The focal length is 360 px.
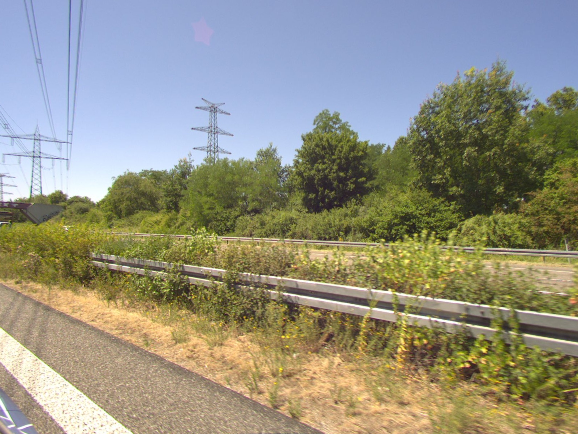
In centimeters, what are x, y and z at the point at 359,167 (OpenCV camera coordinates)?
(622, -426, 3182)

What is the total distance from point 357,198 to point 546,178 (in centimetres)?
1354

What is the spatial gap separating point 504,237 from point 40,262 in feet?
74.8

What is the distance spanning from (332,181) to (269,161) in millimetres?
8872

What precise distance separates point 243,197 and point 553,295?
1676 inches

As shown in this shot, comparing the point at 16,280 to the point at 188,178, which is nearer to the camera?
the point at 16,280

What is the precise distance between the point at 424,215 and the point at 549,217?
23.0ft

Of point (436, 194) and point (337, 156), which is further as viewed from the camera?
point (337, 156)

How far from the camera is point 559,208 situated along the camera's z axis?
803 inches

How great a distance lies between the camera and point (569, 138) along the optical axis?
27225 millimetres

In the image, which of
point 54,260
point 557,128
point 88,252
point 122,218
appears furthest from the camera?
point 122,218

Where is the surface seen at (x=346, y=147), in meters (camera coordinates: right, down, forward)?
(5.19, -6.13, 32.53)

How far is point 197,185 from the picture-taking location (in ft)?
139

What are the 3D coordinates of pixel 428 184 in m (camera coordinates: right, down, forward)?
(11.32, -2.54, 29.44)

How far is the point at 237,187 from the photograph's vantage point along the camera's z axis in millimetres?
41711

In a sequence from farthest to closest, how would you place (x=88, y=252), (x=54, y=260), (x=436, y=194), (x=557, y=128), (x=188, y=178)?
(x=188, y=178)
(x=557, y=128)
(x=436, y=194)
(x=54, y=260)
(x=88, y=252)

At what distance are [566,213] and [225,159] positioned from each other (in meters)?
34.0

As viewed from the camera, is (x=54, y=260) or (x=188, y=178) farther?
(x=188, y=178)

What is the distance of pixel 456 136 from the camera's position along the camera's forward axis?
23612mm

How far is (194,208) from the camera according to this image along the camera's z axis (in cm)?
4031

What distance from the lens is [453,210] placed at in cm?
2488

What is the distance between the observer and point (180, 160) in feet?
169

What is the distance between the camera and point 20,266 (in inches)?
370
